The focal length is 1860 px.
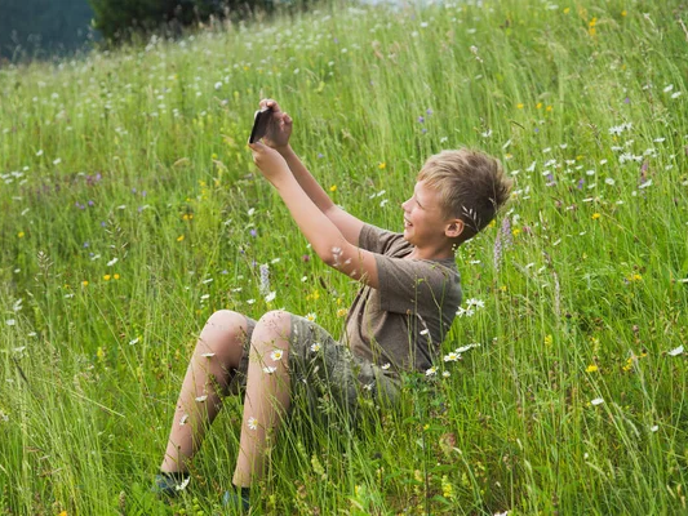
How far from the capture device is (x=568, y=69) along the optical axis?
9.41m

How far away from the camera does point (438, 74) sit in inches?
404

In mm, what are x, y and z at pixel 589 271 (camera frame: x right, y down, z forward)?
(776, 43, 5890)

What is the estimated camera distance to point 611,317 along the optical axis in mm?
5449

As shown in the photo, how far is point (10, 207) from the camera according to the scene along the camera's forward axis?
33.4ft

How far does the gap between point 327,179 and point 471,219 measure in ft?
10.4

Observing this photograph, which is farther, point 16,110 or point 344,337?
point 16,110

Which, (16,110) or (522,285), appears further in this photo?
(16,110)

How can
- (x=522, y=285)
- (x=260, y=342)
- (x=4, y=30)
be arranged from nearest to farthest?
1. (x=260, y=342)
2. (x=522, y=285)
3. (x=4, y=30)

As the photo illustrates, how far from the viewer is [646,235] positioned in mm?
6064

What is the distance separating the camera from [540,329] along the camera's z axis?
5.06 m

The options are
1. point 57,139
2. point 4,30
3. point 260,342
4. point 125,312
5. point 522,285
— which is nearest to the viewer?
point 260,342

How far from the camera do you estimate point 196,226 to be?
27.4 feet

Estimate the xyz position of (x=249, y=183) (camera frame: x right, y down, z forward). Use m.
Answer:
(-0.46, -0.36, 9.10)

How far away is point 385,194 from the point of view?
25.4 feet

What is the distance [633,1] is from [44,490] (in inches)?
247

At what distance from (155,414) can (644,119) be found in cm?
288

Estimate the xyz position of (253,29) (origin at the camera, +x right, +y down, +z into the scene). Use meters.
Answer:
(-0.88, -2.22, 18.01)

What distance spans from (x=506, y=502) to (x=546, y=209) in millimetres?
2771

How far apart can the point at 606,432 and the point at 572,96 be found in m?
4.48

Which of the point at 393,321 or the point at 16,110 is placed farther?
the point at 16,110

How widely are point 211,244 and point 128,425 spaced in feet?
8.68

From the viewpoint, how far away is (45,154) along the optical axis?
1195 centimetres
